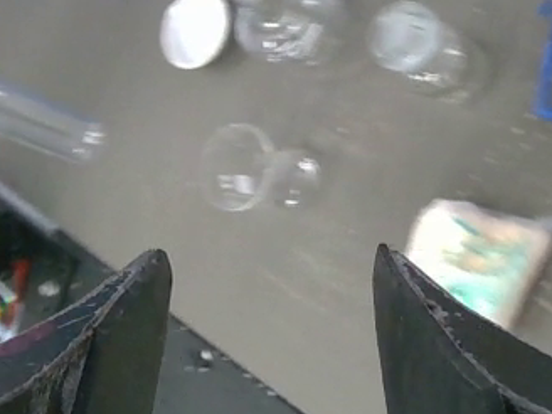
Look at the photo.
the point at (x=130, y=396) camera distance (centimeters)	11.1
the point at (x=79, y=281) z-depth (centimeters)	60.5
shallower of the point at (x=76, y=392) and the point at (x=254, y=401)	point at (x=76, y=392)
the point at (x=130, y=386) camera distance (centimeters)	11.0
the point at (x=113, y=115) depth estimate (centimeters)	60.2
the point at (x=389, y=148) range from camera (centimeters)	44.8
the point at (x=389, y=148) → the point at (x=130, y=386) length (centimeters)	36.0
